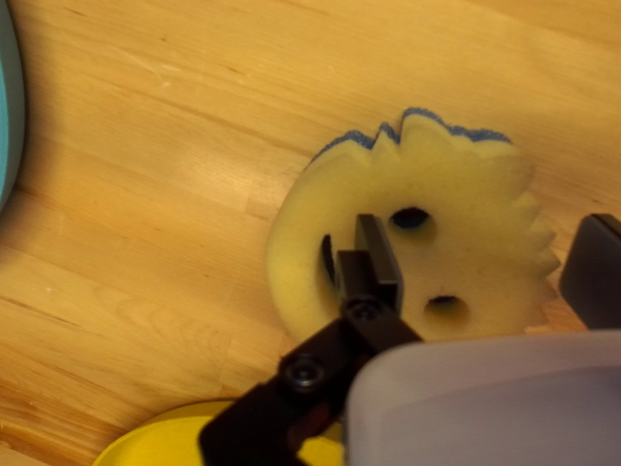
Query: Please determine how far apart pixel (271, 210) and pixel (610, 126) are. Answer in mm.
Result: 133
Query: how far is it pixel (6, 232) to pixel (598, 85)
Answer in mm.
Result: 275
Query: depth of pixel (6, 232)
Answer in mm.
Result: 237
